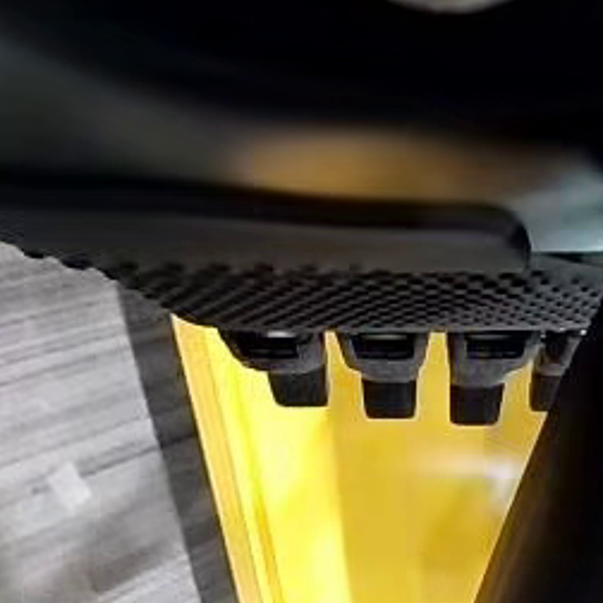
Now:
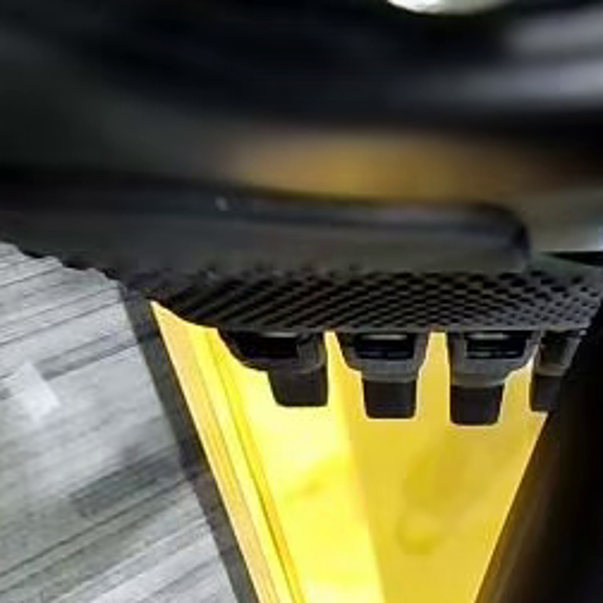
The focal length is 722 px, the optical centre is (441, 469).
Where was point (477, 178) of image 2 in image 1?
on the gripper
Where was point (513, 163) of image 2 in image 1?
on the gripper
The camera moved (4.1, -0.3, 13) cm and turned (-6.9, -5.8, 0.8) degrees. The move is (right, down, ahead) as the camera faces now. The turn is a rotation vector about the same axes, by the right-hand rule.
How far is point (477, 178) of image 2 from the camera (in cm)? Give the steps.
Same point in image 1: it moves with the camera, so can't triangulate
Depth by eye ~ 5.0 cm
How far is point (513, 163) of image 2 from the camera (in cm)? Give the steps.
Same point in image 1: it moves with the camera, so can't triangulate
Depth by eye ~ 4.8 cm
